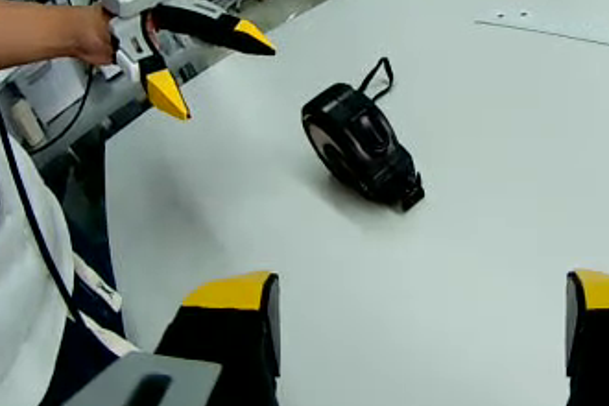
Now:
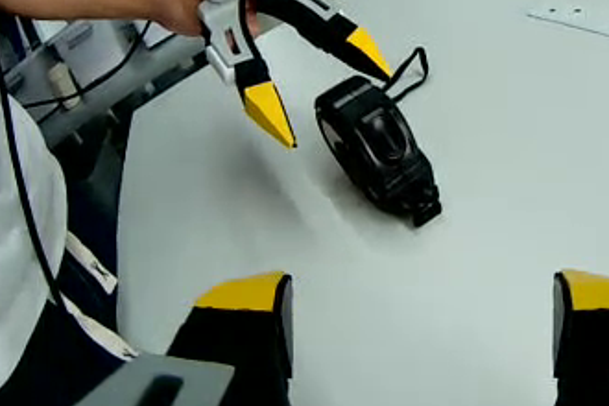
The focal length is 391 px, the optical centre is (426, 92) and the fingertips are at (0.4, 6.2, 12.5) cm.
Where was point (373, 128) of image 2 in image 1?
[361, 125]
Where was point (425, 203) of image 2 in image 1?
[411, 189]
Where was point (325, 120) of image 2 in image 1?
[315, 125]
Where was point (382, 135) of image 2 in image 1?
[370, 131]
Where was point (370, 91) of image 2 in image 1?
[353, 95]
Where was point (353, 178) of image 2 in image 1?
[341, 176]
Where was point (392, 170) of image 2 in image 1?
[378, 163]
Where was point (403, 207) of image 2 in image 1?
[391, 194]
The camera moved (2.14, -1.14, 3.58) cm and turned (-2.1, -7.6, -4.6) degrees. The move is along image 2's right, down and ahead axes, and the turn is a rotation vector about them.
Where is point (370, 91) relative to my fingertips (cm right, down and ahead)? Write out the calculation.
Same point in image 1: (353, 95)
Lens distortion: small
Without the rotation = (353, 95) rotated by (2.1, 7.6, 4.6) degrees = (406, 77)
Shift in x = 406 - 370 = 36 px
Pixels from centre = 406 - 426 = -20 px
Depth = (focal length × move right - pixels from centre × move ahead) / shift = (391 × 2.14 - (-20) × 3.58) / 36 = (836.74 - (-71.6)) / 36 = 908.34 / 36 = 25.2 cm
Right of the camera = (x - centre x) × depth / focal length = (370 - 426) × 25.2 / 391 = -3.6 cm
Down from the camera = (y - centre y) × depth / focal length = (91 - 92) × 25.2 / 391 = -0.1 cm
From the fingertips = (right, down, depth) - fingertips = (-3.6, -0.1, 25.2) - (0.4, 6.2, 12.5) = (-4.0, -6.3, 12.7) cm
Would the fingertips close on that exact spot? no
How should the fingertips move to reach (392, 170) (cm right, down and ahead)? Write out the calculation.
Same point in image 1: (378, 163)
Lens distortion: small
Without the rotation = (378, 163) rotated by (2.1, 7.6, 4.6) degrees = (425, 146)
Shift in x = 425 - 392 = 33 px
Pixels from centre = 425 - 426 = -1 px
Depth = (focal length × move right - pixels from centre × move ahead) / shift = (391 × 2.14 - (-1) × 3.58) / 33 = (836.74 - (-3.58)) / 33 = 840.32 / 33 = 25.5 cm
Right of the camera = (x - centre x) × depth / focal length = (392 - 426) × 25.5 / 391 = -2.2 cm
Down from the camera = (y - centre y) × depth / focal length = (170 - 92) × 25.5 / 391 = 5.1 cm
From the fingertips = (right, down, depth) - fingertips = (-2.2, 5.1, 25.5) - (0.4, 6.2, 12.5) = (-2.6, -1.1, 13.0) cm
Would the fingertips close on that exact spot? no
